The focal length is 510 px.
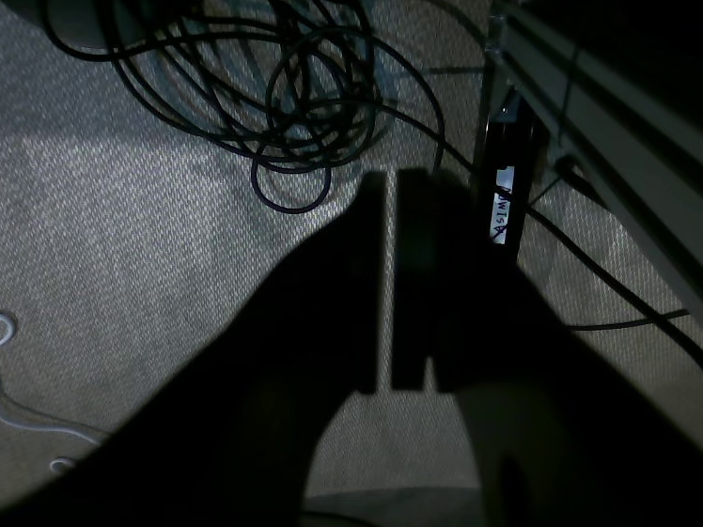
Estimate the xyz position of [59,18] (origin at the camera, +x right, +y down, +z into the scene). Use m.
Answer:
(-0.297, -0.253, 0.552)

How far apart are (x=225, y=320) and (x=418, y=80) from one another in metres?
0.47

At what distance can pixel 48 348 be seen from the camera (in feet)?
2.95

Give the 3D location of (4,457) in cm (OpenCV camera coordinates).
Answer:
(-66.2, 37.4, 107.8)

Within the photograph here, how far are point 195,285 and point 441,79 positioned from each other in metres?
0.46

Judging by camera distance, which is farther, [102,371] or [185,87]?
[102,371]

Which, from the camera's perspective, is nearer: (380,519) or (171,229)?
(171,229)

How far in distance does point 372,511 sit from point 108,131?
2.933ft

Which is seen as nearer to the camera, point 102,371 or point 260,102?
point 260,102

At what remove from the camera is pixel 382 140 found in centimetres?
64.6

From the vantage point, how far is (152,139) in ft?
2.21

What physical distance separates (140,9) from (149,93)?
10.7 centimetres

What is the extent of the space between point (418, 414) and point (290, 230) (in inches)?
17.13

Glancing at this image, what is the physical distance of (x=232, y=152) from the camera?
66.9 centimetres

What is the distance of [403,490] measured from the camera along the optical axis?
1.06m

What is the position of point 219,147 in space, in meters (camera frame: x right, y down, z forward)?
(-0.164, -0.148, 0.665)

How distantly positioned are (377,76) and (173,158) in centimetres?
28.3

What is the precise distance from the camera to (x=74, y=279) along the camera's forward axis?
2.665 feet

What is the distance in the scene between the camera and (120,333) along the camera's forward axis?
0.86 meters

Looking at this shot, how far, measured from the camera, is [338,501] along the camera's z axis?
1.10 m

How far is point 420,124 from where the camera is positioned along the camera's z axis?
61.2 cm
